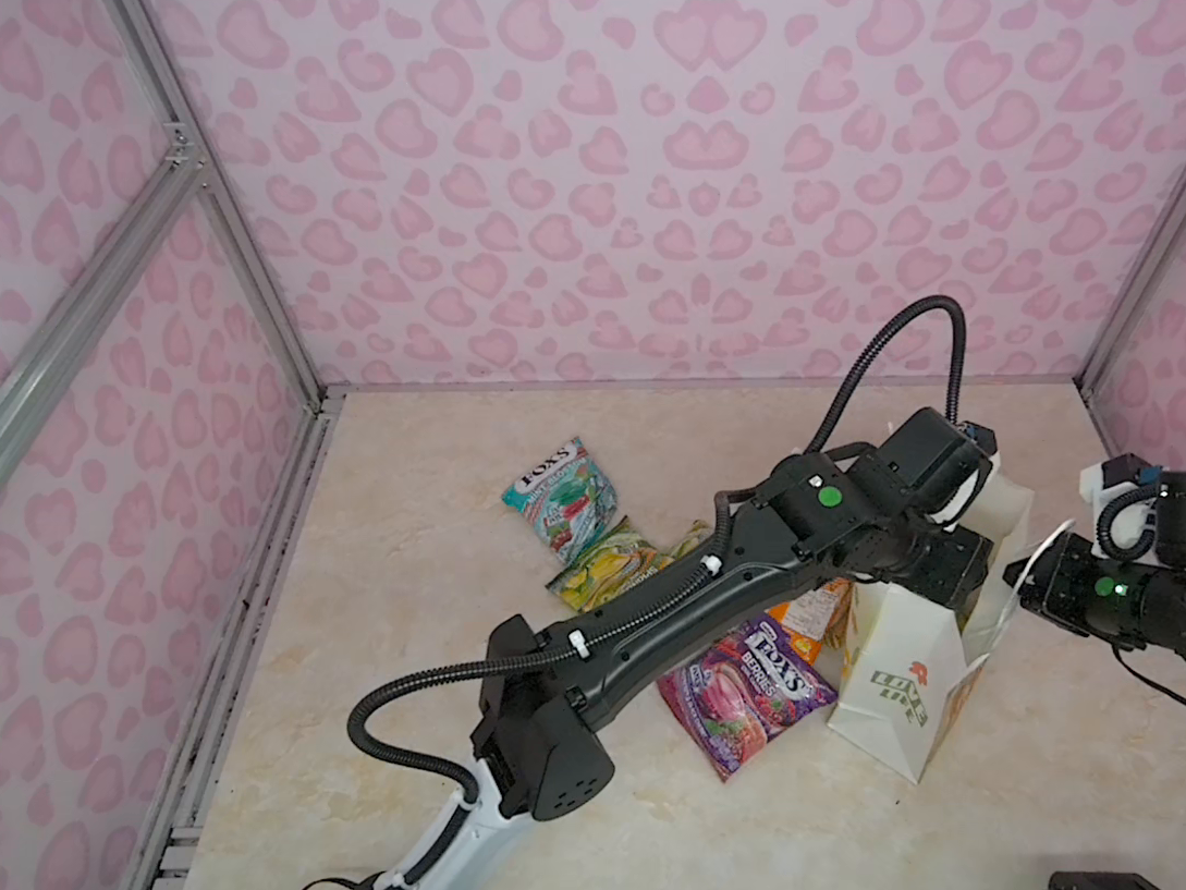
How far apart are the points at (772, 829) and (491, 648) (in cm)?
45.6
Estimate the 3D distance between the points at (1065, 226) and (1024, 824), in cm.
73.7
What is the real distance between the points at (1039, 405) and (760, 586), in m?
0.872
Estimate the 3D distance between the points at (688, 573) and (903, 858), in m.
0.489
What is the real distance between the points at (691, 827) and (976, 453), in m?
0.499
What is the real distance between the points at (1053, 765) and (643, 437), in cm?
64.7
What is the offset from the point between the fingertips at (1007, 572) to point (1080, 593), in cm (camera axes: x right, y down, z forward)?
1.0, 0.0, -10.8
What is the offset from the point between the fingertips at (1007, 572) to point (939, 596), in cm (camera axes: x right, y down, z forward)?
-8.5, 0.9, -7.0
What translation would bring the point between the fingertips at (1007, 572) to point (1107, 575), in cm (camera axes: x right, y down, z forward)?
2.2, -1.5, -12.1
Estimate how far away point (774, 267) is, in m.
1.113
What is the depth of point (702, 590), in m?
0.519
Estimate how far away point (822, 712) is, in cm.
88.8
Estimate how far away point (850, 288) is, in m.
1.142
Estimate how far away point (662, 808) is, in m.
0.844
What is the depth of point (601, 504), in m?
1.059
